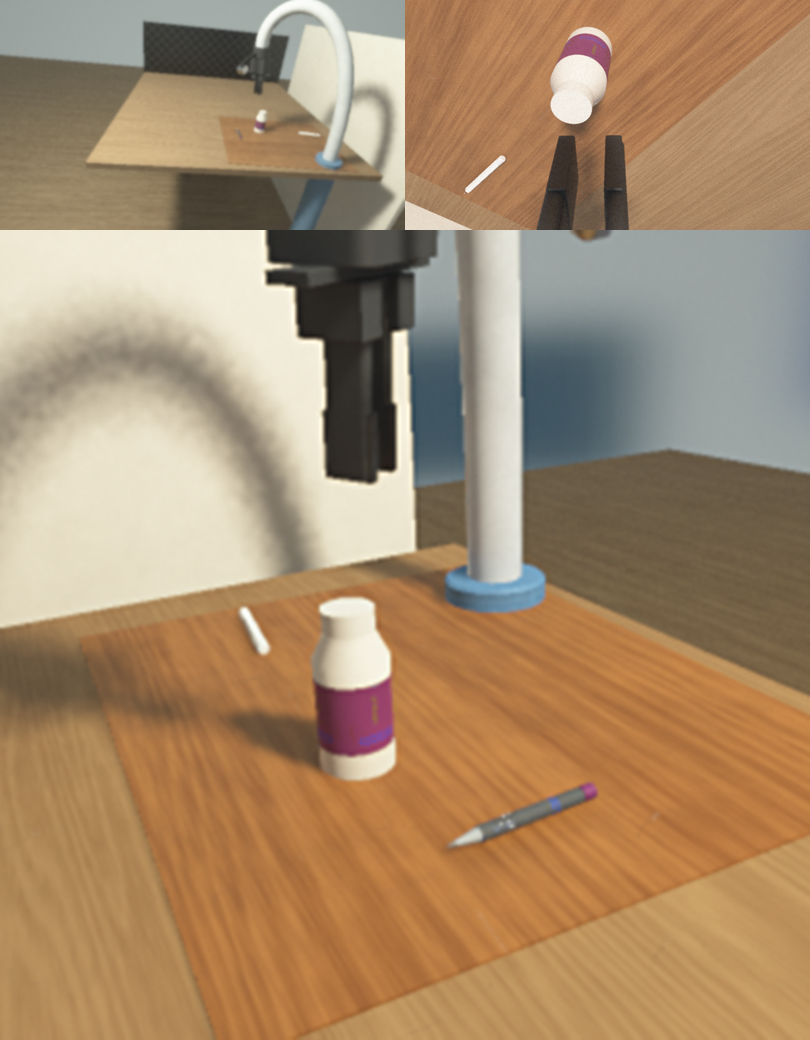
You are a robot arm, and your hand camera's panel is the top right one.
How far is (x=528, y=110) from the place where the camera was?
354 millimetres

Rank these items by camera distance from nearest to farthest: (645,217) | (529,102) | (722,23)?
1. (722,23)
2. (529,102)
3. (645,217)

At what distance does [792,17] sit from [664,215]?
300 millimetres

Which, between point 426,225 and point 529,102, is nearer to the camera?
point 529,102

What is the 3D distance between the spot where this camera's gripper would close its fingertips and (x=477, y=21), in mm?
221

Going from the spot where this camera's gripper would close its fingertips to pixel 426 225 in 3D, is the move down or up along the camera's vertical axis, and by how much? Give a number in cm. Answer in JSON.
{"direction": "down", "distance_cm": 18.8}

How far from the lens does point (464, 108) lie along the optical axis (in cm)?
36.1

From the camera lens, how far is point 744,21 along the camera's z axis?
27.4cm

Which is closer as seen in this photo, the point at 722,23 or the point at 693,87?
the point at 722,23

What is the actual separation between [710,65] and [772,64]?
0.058 metres

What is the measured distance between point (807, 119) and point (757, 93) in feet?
0.219

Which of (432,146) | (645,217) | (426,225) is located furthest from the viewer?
(426,225)

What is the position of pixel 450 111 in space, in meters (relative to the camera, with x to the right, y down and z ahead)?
(-0.183, -0.004, 0.366)

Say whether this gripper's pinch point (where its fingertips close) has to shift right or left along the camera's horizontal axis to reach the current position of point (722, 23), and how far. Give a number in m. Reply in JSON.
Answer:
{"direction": "right", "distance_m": 0.109}

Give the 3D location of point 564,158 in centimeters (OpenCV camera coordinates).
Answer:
(-1.7, 1.7, 12.2)

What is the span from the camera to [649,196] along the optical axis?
16.82 inches

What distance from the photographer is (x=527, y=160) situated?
1.328ft

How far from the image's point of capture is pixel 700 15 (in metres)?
0.275

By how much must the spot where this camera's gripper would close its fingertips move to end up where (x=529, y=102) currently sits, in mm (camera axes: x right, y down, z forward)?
(-79, -33, 206)

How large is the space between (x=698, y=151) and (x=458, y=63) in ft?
0.935

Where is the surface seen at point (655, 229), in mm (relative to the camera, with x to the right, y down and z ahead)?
(72, 171, 471)

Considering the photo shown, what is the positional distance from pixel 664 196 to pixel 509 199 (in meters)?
0.225

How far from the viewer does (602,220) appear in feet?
1.544

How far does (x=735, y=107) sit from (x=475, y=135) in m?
0.306

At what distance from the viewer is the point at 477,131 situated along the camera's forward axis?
0.381m

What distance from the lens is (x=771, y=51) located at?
0.951 ft
